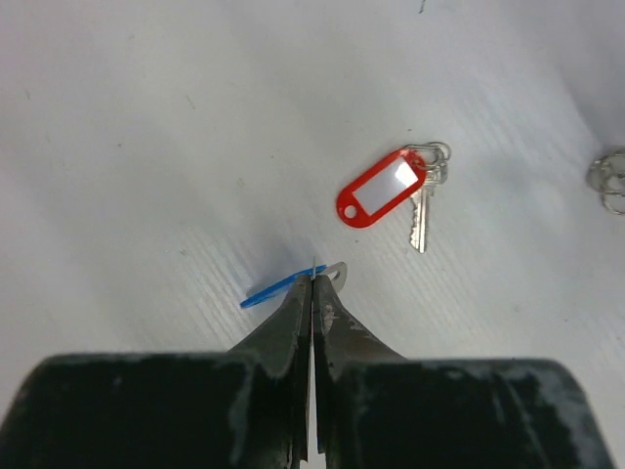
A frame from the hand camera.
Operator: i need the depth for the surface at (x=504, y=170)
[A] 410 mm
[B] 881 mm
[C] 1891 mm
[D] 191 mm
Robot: D
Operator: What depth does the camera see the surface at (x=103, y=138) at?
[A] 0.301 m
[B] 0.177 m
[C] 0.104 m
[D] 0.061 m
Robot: B
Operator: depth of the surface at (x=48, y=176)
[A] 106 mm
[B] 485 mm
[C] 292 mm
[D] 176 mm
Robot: D
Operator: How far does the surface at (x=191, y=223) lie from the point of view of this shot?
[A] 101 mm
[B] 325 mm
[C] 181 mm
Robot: C
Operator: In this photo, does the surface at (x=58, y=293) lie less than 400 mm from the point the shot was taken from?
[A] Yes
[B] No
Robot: A
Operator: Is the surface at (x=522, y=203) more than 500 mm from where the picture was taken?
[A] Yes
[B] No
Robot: B
